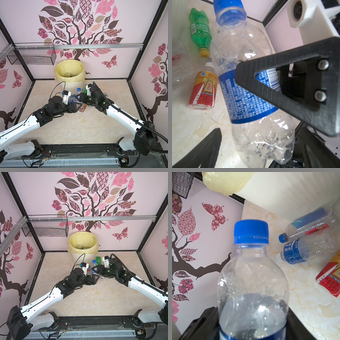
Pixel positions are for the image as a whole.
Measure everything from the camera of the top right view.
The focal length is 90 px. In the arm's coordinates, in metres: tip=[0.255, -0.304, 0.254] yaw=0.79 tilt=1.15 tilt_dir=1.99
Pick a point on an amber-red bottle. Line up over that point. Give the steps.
Amber-red bottle: pixel (204, 88)
Spot straight below the gripper: (259, 134)
Gap right in the picture: about -0.041 m
Gap up in the picture: about 0.105 m
Picture right, in the arm's axes = (cos(yaw), sin(yaw)) = (cos(0.79), sin(0.79)) = (0.704, 0.710)
Picture up, in the arm's axes = (-sin(yaw), cos(yaw)) = (-0.710, 0.704)
Move = gap right * picture right + gap up * picture up = -0.041 * (0.704, 0.710) + 0.105 * (-0.710, 0.704) = (-0.103, 0.045) m
New position = tip + move = (0.255, -0.304) + (-0.103, 0.045) = (0.152, -0.259) m
Length of the move = sqrt((-0.103)^2 + 0.045^2) = 0.112 m
Lined up to begin with (within 0.02 m)? 0.112 >= 0.02, so no
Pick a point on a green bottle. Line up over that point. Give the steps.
Green bottle: pixel (200, 33)
Spot straight below the gripper: (259, 134)
Gap right in the picture: about -0.098 m
Gap up in the picture: about 0.267 m
Picture right, in the arm's axes = (cos(yaw), sin(yaw)) = (cos(0.79), sin(0.79)) = (0.704, 0.710)
Picture up, in the arm's axes = (-sin(yaw), cos(yaw)) = (-0.710, 0.704)
Move = gap right * picture right + gap up * picture up = -0.098 * (0.704, 0.710) + 0.267 * (-0.710, 0.704) = (-0.259, 0.118) m
New position = tip + move = (0.255, -0.304) + (-0.259, 0.118) = (-0.004, -0.186) m
Length of the move = sqrt((-0.259)^2 + 0.118^2) = 0.285 m
Lined up to begin with (within 0.02 m)? 0.285 >= 0.02, so no
